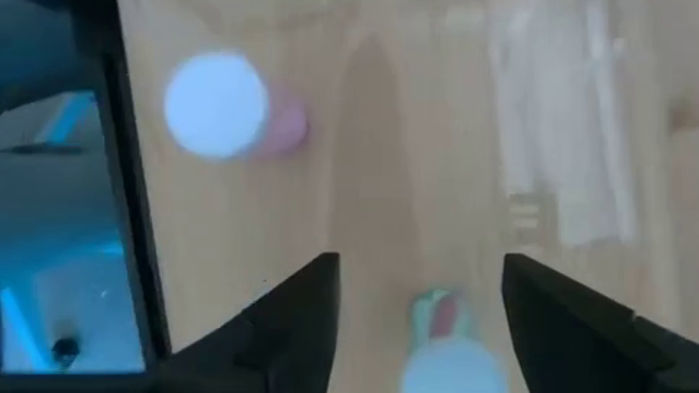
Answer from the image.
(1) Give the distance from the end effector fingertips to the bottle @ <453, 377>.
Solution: It measures 3.0 cm.
